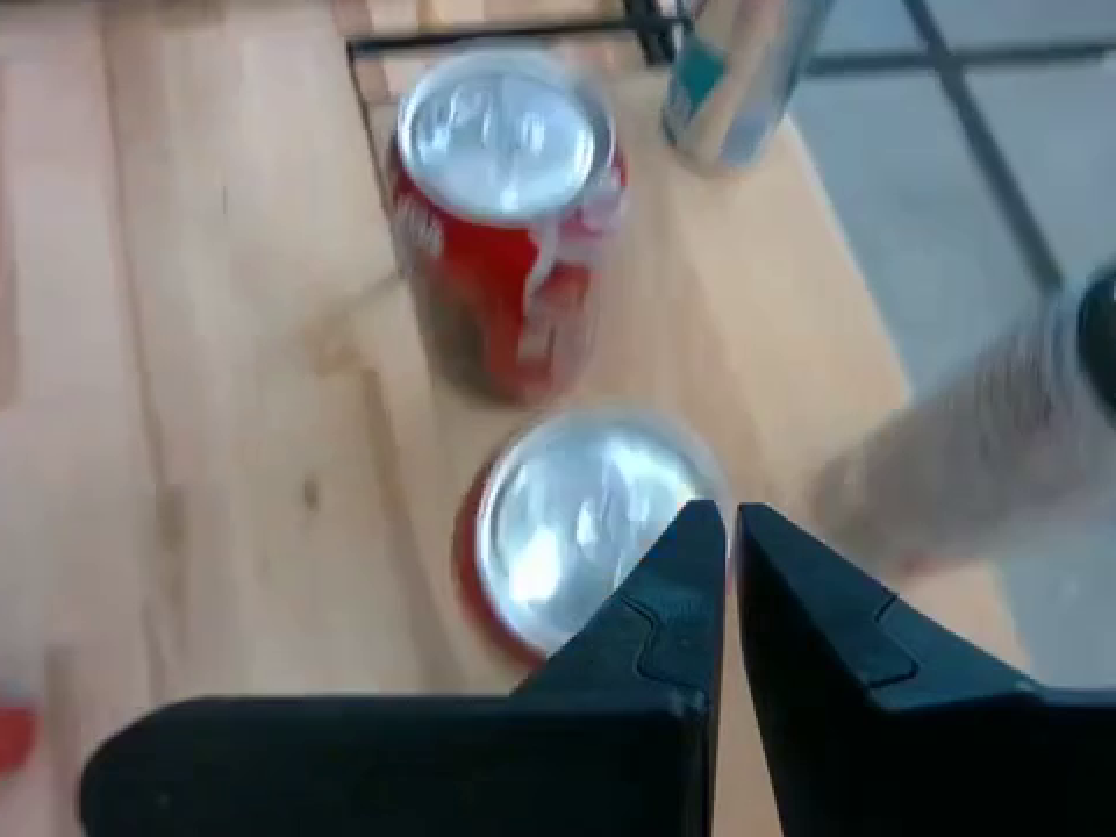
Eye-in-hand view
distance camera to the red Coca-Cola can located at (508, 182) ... 19 centimetres
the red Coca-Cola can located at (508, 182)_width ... 6 centimetres
